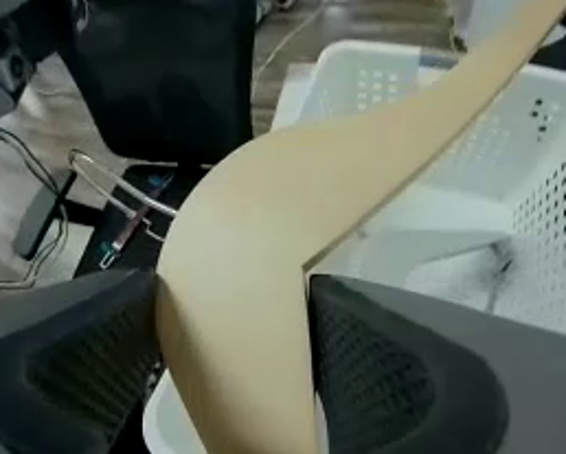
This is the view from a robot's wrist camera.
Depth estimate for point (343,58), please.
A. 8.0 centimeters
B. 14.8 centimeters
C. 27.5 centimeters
C
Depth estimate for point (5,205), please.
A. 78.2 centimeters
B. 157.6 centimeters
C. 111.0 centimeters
B
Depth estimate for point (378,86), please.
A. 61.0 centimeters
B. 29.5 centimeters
B
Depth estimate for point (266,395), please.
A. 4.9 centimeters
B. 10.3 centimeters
B
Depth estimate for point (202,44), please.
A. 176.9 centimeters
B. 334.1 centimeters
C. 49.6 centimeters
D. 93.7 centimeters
C
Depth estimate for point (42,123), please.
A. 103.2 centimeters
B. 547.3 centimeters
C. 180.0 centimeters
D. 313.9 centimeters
C
